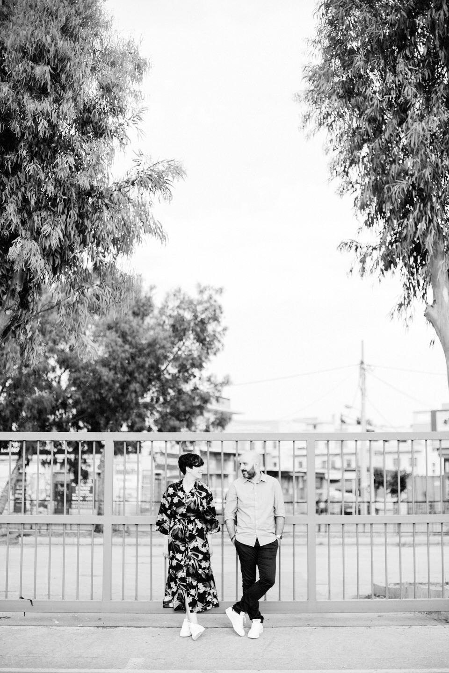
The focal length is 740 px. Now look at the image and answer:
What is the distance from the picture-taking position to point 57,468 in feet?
44.2

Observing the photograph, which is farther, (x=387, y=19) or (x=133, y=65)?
(x=133, y=65)

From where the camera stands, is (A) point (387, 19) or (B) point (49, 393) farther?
(B) point (49, 393)

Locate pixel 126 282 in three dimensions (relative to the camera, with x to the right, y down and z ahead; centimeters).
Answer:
(-188, -105, 1425)

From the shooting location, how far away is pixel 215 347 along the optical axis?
26.9 metres

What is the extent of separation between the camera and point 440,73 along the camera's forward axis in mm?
10945

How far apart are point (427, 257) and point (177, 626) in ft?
22.0

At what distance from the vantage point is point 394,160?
35.9 ft

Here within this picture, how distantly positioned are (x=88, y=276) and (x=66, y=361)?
1203cm

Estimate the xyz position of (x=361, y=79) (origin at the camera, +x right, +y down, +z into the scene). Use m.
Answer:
(2.08, -3.92, 11.25)

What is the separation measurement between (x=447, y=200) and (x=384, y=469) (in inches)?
184

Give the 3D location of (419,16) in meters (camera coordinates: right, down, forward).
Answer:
(2.86, -4.69, 10.81)

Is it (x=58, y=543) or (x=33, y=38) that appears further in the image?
(x=58, y=543)

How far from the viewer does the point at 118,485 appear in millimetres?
24125

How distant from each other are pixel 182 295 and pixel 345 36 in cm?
1619

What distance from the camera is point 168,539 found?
23.4 ft

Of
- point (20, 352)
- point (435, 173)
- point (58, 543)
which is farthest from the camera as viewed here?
point (58, 543)

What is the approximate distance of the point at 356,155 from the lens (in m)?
11.5

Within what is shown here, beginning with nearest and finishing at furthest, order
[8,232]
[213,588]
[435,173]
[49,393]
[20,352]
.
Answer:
1. [213,588]
2. [435,173]
3. [8,232]
4. [20,352]
5. [49,393]

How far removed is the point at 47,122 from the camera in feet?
40.7

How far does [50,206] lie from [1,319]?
2.43m

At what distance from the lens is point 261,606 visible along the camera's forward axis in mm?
7617

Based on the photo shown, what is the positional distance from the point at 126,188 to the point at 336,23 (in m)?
4.52
